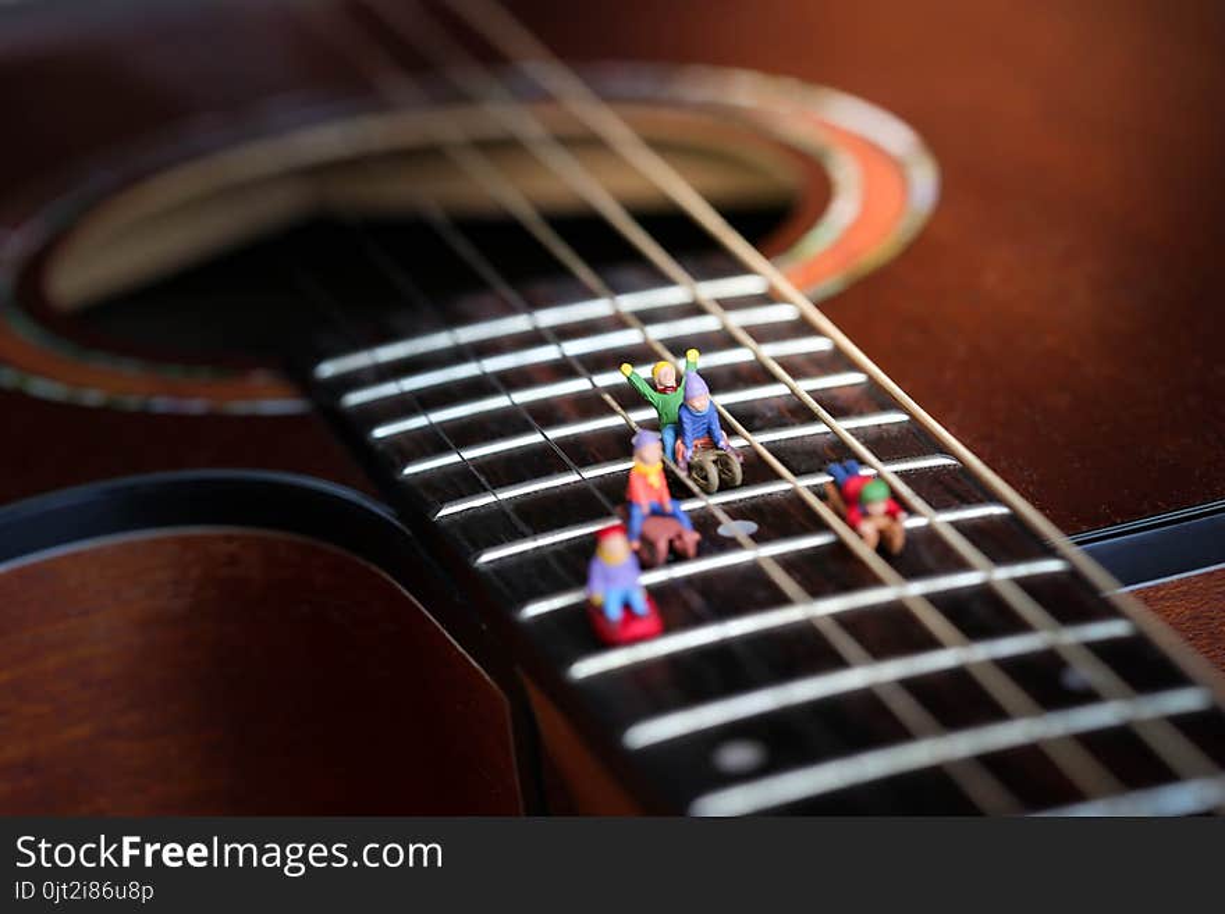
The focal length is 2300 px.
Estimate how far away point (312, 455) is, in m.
0.297
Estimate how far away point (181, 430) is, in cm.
30.8
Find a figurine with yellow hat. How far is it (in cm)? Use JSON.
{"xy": [664, 394], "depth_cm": 26.3}
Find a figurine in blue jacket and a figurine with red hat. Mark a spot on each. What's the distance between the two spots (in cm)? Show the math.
Figurine in blue jacket: at (698, 420), depth ≈ 26.2 cm
Figurine with red hat: at (618, 591), depth ≈ 24.1 cm
Offset across the image ≈ 2.0 cm
Depth offset = 26.2 − 24.1 = 2.1 cm
Straight-line distance = √(offset across the image² + depth offset²) = √(2.0² + 2.1²) = 2.9 cm
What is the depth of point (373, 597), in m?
0.295
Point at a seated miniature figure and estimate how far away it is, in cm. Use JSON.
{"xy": [654, 505], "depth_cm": 25.3}
